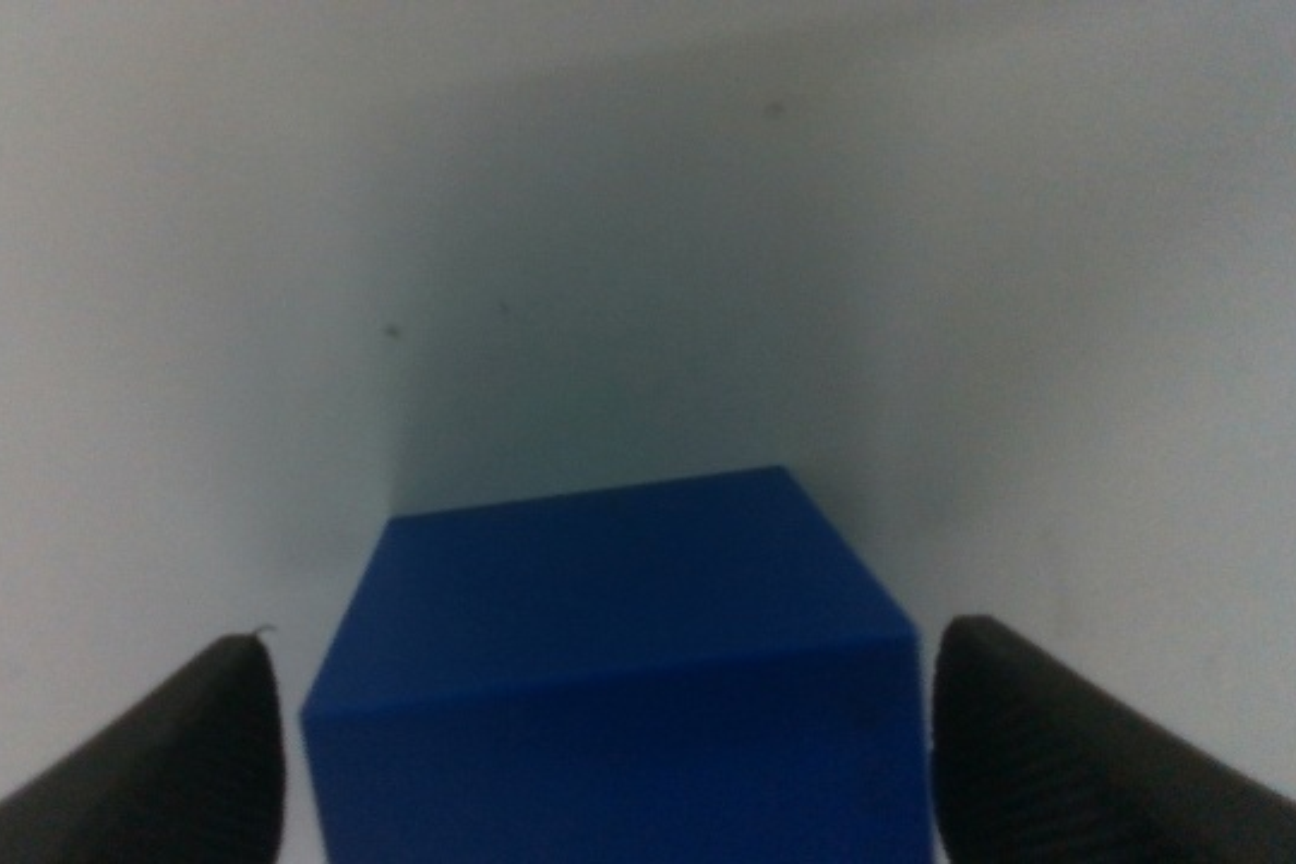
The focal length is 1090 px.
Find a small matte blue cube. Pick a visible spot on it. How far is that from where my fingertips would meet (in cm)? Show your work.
Where the fingertips would meet: pixel (604, 715), depth ≈ 11.9 cm
Small matte blue cube: pixel (620, 682), depth ≈ 10.2 cm
Ahead = object depth - fingertip depth = 10.2 - 11.9 = -1.7 cm
Right of the fingertips ≈ 0.1 cm
Down from the fingertips ≈ -0.8 cm
Straight-line distance = sqrt(ahead^2 + right^2 + down^2) = sqrt((-1.7)^2 + 0.1^2 + (-0.8)^2) = 1.9 cm
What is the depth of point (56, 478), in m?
0.147
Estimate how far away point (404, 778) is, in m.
0.103
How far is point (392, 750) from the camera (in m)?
0.103
